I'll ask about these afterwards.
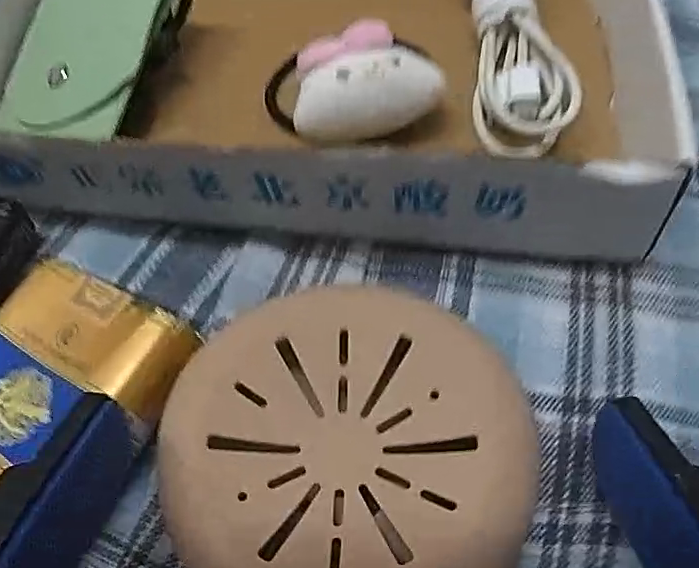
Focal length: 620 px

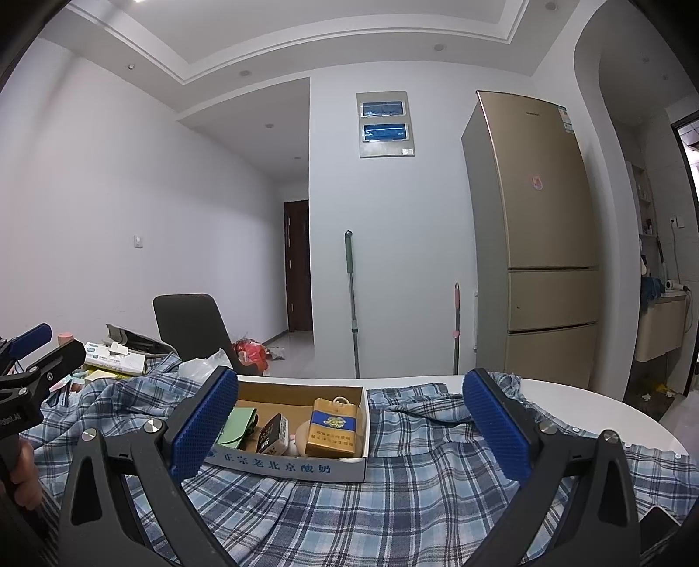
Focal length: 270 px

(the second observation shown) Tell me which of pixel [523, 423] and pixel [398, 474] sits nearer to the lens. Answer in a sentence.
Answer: Pixel [523, 423] and pixel [398, 474] differ in depth, and the closer of them is pixel [523, 423].
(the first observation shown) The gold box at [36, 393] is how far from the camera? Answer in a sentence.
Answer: The depth at the gold box at [36, 393] is 0.131 metres.
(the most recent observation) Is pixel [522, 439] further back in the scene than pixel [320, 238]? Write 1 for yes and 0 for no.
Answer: 0
